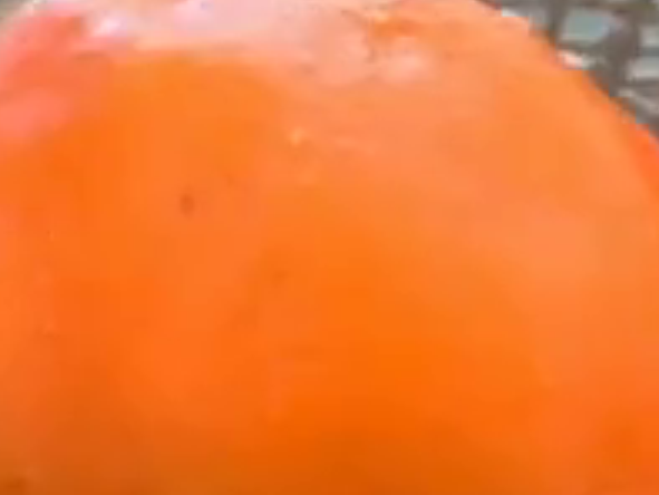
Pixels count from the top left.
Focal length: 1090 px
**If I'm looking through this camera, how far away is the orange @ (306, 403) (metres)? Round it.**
Approx. 0.07m.

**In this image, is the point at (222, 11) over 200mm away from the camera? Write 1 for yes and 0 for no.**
0

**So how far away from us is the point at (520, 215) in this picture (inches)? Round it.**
Approx. 3in.

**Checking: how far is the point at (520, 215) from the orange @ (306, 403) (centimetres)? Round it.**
Approx. 2cm.

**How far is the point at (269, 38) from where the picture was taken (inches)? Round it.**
Approx. 3in.

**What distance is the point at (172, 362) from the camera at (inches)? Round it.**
Approx. 3in.

